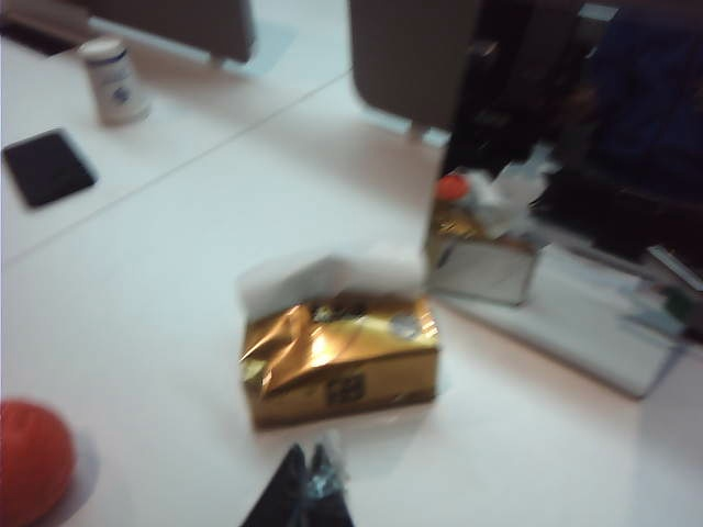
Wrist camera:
Query: Estimate the distance between the camera and the tissue box at (x=345, y=354). Report lengths in centimeters. Roughly is fine. Say it as you would aloud.
Result: thirty-two centimetres
Query: The tissue box at (x=345, y=354) — how long is it, in centimeters? Roughly is fine. Say it as you would aloud.
Result: thirteen centimetres
Query: Planning a pinch grasp on the tissue box at (x=345, y=354): how wide is it, in centimeters? Roughly is fine. Say it as you would aloud.
Result: eight centimetres
